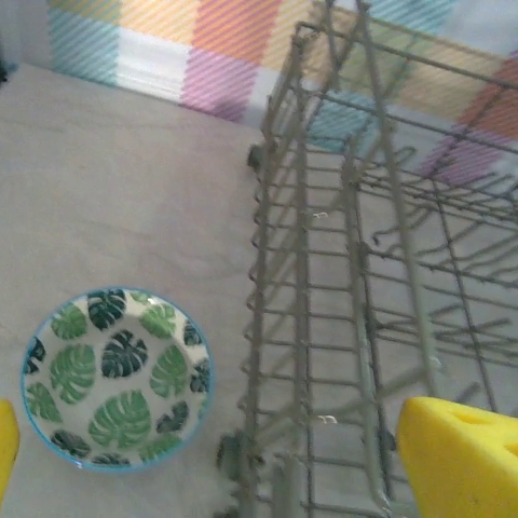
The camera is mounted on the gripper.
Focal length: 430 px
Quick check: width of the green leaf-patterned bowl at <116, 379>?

12.2 cm

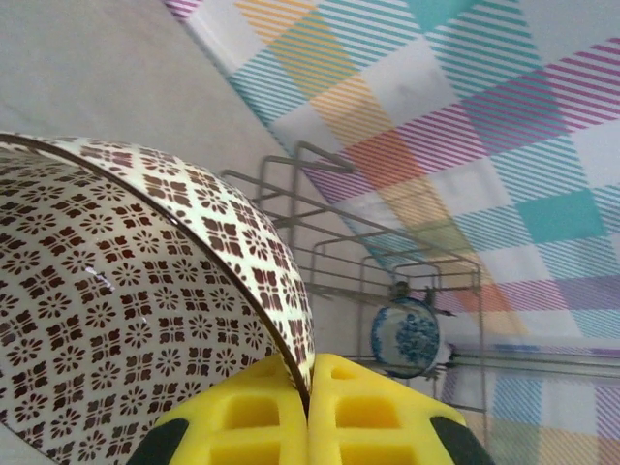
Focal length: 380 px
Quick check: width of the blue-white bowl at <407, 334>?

10.7 cm

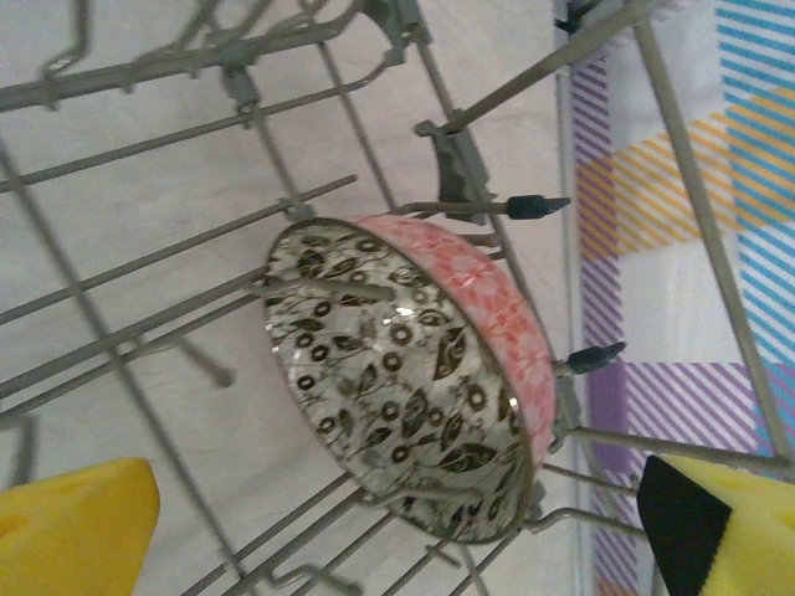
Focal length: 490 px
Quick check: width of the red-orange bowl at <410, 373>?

10.0 cm

